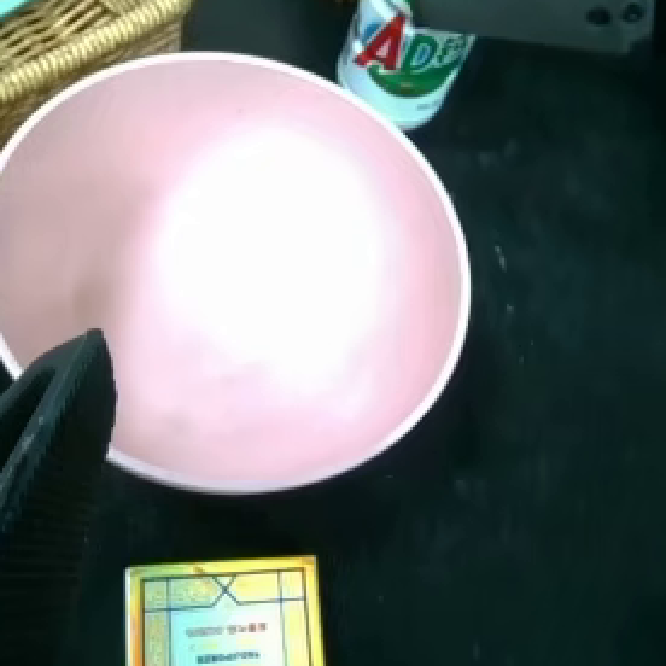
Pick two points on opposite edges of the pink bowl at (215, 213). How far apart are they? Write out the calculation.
Physical span ≈ 14.9 cm
Edge pixels: (39, 109), (408, 428)
Span in the image = sqrt((408 - 39)^2 + (428 - 109)^2) = 488 px
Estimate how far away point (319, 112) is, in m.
0.274
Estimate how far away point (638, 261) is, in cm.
36.1
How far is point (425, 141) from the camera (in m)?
0.361
